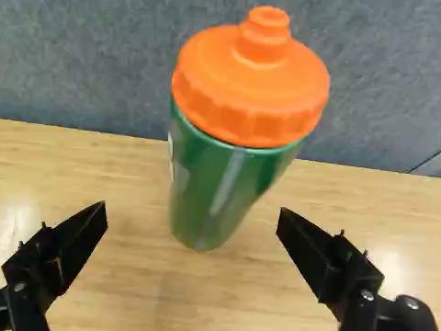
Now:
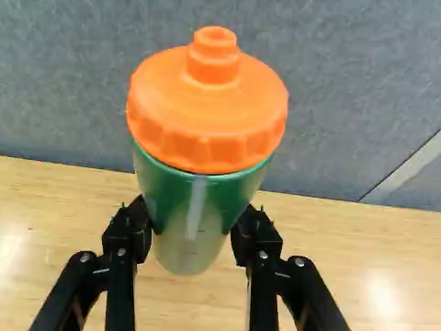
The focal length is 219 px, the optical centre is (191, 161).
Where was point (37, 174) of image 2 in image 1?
[6, 136]
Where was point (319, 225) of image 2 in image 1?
[368, 203]
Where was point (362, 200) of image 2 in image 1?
[416, 171]
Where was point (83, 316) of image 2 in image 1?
on the gripper
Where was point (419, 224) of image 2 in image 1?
out of view
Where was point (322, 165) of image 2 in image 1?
[379, 125]
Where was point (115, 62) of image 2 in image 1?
out of view
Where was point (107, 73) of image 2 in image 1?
out of view
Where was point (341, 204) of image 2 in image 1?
[395, 176]
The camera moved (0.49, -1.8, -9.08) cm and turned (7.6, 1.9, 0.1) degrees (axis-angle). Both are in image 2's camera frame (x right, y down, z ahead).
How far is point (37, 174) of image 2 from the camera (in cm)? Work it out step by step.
In image 1: (6, 136)
Lens distortion: small
With the camera's turn undone = (6, 136) rotated by (-7.6, -1.9, -0.1) degrees = (-6, 165)
Shift in x = -6 - 37 = -43 px
Pixels from centre = -6 - 191 = -197 px
Depth = (focal length · move right - pixels from centre · move ahead) / shift = (219 · 0.49 - (-197) · (-9.08)) / (-43) = (107.31 - 1788.76) / (-43) = -1681.45 / (-43) = 39.1 cm
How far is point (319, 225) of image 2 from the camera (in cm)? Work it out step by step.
In image 1: (368, 203)
Lens distortion: small
With the camera's turn undone = (368, 203) rotated by (-7.6, -1.9, -0.1) degrees = (362, 232)
Shift in x = 362 - 319 = 43 px
Pixels from centre = 362 - 191 = 171 px
Depth = (focal length · move right - pixels from centre · move ahead) / shift = (219 · 0.49 - 171 · (-9.08)) / 43 = (107.31 - (-1552.68)) / 43 = 1659.99 / 43 = 38.6 cm
